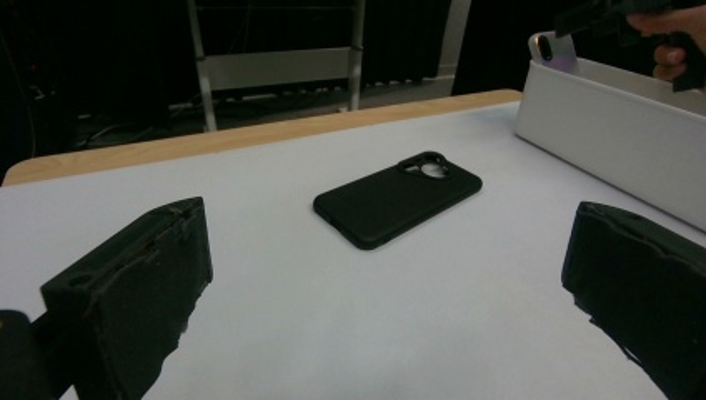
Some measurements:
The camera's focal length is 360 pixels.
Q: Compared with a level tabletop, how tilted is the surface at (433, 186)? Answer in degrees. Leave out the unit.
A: 3
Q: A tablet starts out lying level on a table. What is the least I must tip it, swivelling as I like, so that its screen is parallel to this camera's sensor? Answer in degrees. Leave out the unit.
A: 55
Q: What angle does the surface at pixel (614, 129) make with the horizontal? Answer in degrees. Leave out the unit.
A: 87
